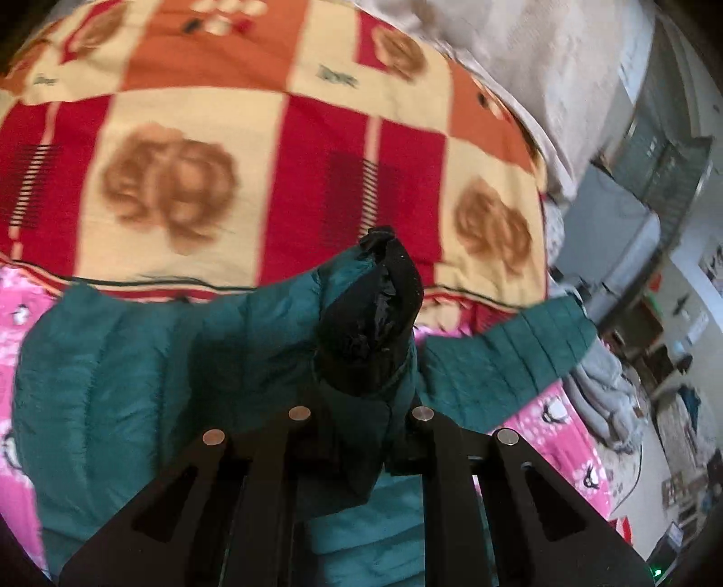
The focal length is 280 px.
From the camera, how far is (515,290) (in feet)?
1.538

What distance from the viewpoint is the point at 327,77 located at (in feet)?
0.993

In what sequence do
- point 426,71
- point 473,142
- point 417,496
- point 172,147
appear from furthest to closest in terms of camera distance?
point 473,142, point 426,71, point 172,147, point 417,496

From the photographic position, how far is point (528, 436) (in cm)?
35.4

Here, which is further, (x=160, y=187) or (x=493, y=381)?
(x=493, y=381)

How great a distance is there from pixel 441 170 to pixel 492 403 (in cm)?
37.2

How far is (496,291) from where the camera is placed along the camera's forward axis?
1.525 feet

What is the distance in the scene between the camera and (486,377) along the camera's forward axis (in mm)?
387

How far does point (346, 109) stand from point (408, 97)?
108 mm

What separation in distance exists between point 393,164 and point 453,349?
288 mm

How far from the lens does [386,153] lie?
370 millimetres

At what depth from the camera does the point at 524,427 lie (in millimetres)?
366

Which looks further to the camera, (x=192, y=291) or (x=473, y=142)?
(x=473, y=142)

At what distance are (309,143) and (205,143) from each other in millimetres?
137

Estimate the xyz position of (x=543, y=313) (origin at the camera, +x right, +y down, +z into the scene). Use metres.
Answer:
(0.345, 0.032, 0.436)

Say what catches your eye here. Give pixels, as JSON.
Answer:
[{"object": "teal quilted puffer jacket", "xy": [112, 370]}]

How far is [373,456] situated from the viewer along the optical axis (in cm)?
7.8

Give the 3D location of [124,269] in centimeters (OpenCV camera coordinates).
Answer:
(-29.8, -3.3, 26.1)
